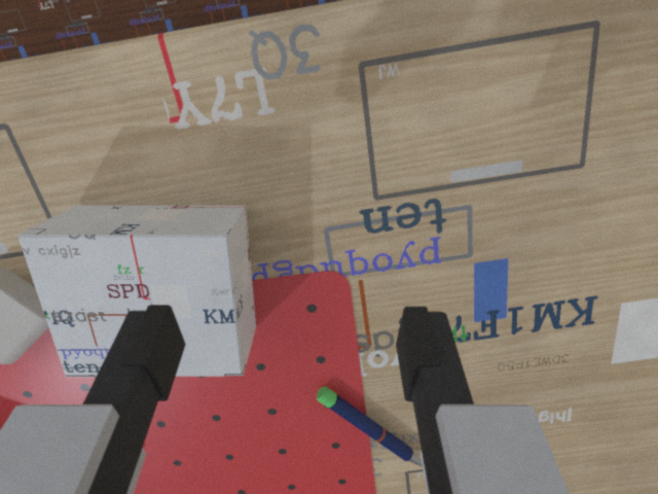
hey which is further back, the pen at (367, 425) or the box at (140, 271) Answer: The pen
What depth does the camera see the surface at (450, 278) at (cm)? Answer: 20.7 cm
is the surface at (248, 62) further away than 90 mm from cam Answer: Yes
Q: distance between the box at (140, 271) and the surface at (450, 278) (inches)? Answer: 6.0 in
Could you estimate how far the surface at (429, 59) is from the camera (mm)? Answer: 164 mm
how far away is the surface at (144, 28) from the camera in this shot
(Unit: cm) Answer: 83.7 cm
